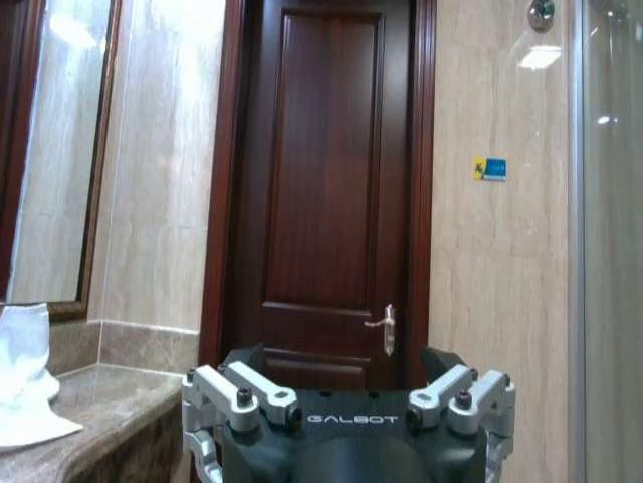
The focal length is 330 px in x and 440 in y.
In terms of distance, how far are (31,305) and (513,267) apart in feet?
4.95

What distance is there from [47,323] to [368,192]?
1.06 metres

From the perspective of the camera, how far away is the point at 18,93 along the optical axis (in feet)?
4.14

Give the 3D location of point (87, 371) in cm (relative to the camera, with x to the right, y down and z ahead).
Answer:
(-77.7, 31.9, 106.6)

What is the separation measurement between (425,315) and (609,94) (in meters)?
0.85

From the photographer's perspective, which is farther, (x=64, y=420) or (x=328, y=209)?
(x=328, y=209)

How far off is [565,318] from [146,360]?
58.33 inches

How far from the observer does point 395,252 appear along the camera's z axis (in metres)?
1.27

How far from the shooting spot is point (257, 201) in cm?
130.4

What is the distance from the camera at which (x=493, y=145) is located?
3.948 ft

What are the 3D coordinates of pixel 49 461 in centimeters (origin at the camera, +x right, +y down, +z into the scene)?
(-50.9, 30.5, 60.3)

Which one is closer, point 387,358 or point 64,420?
point 64,420

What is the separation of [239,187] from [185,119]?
0.918ft

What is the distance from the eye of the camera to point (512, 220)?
46.31 inches

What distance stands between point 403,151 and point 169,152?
35.66 inches

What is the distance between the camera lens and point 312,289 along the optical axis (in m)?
1.27

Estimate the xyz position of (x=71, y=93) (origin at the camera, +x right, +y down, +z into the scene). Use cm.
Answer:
(-98.2, -43.2, 126.8)

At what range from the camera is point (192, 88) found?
4.143ft

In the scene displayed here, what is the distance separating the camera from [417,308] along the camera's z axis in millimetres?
1141

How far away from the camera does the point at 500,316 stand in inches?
45.13
